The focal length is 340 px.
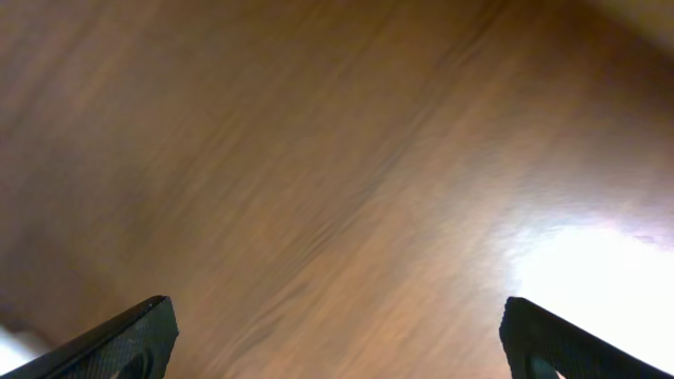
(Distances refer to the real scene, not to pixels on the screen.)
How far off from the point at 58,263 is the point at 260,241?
0.637 feet

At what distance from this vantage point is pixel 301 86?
324 mm

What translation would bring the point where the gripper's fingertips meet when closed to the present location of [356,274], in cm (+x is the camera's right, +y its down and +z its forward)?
(2.1, 4.3, 21.5)

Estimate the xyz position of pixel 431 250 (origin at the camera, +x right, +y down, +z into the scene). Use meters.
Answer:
(0.088, 0.056, 0.309)

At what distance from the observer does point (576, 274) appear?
0.997 ft

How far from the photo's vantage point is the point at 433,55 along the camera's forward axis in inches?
12.69

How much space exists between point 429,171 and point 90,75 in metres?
0.341

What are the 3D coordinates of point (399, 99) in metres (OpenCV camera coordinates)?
(0.062, -0.083, 0.320)

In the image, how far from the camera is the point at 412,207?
1.023 feet

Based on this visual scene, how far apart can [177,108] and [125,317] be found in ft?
0.946

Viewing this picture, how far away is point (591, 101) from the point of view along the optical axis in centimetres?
31.4

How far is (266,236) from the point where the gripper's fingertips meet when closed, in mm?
229

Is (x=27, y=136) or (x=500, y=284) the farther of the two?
(x=27, y=136)

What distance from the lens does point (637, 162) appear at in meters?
0.309

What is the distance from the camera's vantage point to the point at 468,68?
32.0 cm

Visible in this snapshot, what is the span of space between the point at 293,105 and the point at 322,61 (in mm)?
51

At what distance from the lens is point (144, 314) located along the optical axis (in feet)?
0.267

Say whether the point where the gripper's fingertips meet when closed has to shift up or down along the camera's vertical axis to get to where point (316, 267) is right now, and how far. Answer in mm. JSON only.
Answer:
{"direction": "down", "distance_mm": 38}

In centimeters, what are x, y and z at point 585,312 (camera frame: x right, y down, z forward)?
(22.4, 11.1, 30.2)

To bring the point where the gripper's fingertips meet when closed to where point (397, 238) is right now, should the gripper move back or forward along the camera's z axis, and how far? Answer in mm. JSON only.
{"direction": "forward", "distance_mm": 216}

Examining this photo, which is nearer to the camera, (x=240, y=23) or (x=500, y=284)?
(x=500, y=284)

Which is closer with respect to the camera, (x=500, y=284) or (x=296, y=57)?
(x=500, y=284)

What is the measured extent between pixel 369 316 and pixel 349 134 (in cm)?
16.7

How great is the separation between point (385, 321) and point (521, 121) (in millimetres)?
222

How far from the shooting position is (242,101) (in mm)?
324
